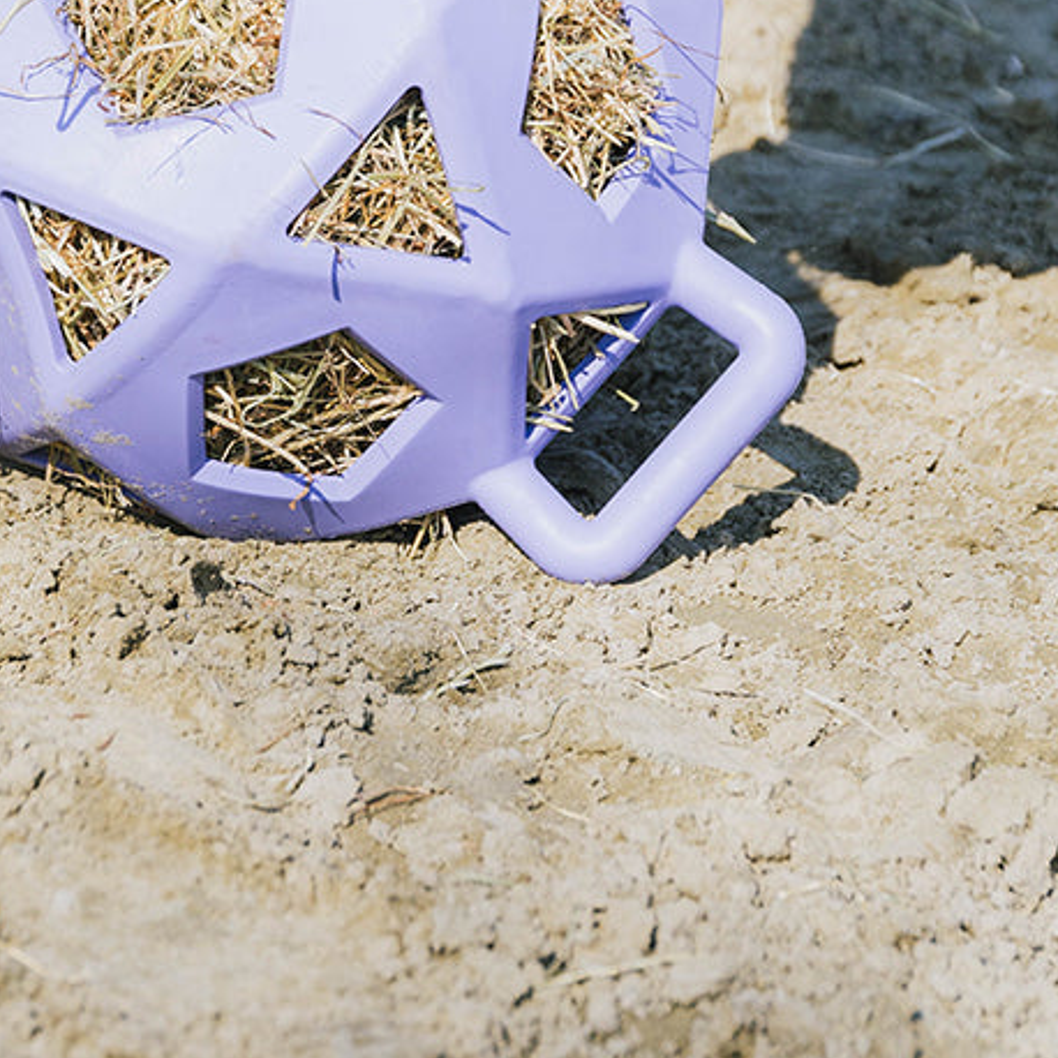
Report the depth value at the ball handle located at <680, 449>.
130.9 centimetres

